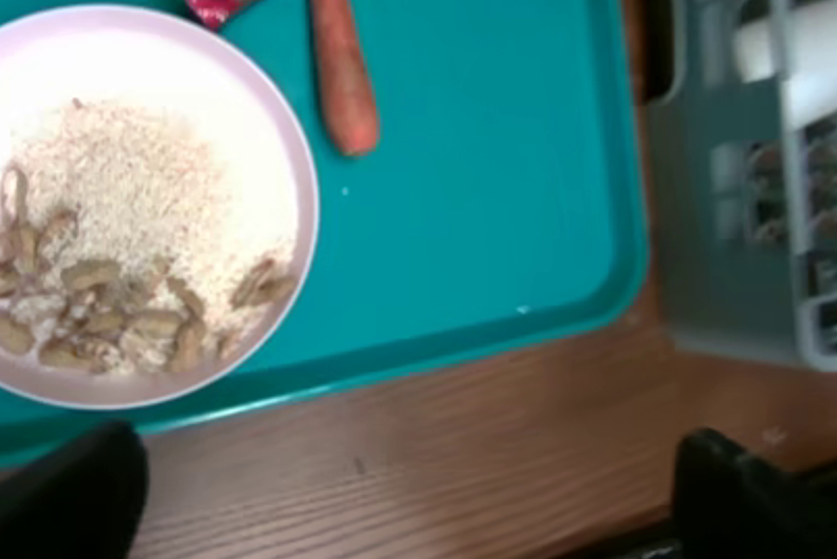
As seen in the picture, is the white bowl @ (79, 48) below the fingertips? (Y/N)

N.

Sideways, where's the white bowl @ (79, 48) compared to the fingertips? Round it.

15 centimetres to the left.

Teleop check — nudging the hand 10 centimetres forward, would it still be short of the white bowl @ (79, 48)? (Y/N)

Y.

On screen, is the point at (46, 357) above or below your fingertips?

Above.

